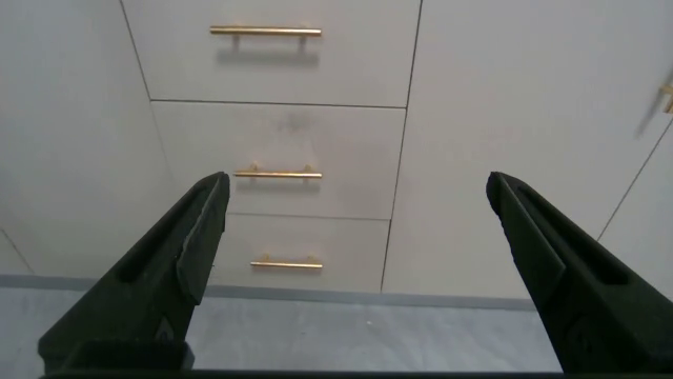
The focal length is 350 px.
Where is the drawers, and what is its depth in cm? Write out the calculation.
Position in the image: (278, 137)
Edges: (167, 157), (397, 164)
Apparent size = sqrt((397 - 167)**2 + (164 - 157)**2) = 230 px
Actual size ~ 39.4 cm
Depth = focal length * actual size / apparent size = 350 * 39.4 / 230 = 60.0 cm
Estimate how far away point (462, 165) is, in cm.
58.6
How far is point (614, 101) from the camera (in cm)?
50.9
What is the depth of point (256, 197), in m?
0.64
